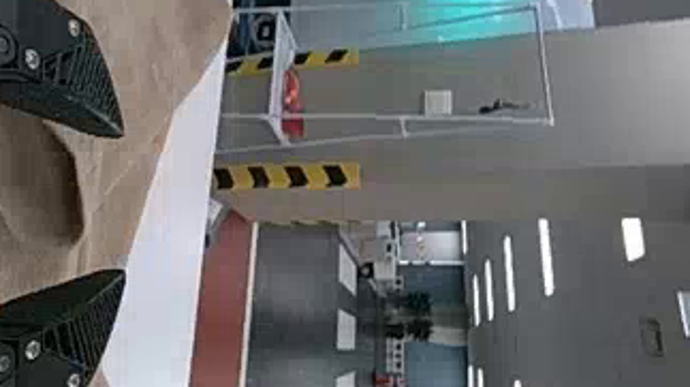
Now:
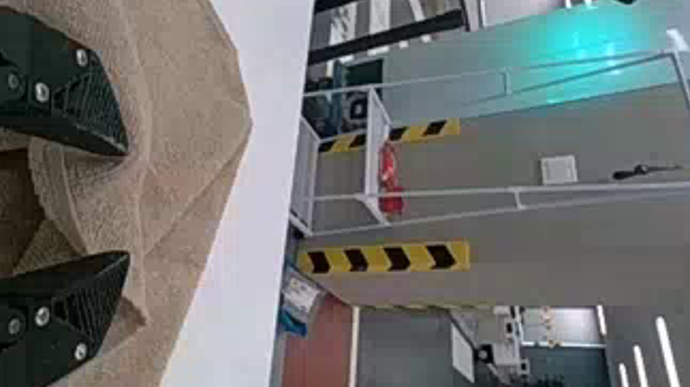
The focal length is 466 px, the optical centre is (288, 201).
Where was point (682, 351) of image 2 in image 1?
[519, 264]
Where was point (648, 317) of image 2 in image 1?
[499, 237]
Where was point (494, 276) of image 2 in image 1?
[378, 194]
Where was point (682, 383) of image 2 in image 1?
[515, 290]
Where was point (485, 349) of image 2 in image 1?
[368, 266]
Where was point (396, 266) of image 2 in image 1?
[295, 183]
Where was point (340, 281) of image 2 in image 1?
[243, 197]
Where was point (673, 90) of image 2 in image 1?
[532, 40]
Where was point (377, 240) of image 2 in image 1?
[278, 159]
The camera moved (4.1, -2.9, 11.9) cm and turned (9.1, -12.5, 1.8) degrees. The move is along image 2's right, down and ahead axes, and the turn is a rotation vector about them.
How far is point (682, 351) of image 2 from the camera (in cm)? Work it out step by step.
Match in image 1: (519, 264)
Lens distortion: small
Without the rotation = (519, 264) rotated by (-9.1, 12.5, -1.8) degrees = (680, 347)
Shift in y = 347 - 351 = -4 px, too small to triangulate
Depth by eye ≈ 609.7 cm
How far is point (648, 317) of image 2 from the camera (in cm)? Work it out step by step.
Match in image 1: (499, 237)
Lens distortion: small
Without the rotation = (499, 237) rotated by (-9.1, 12.5, -1.8) degrees = (648, 314)
Shift in y = 314 - 317 = -3 px, too small to triangulate
Depth by eye ≈ 759.7 cm
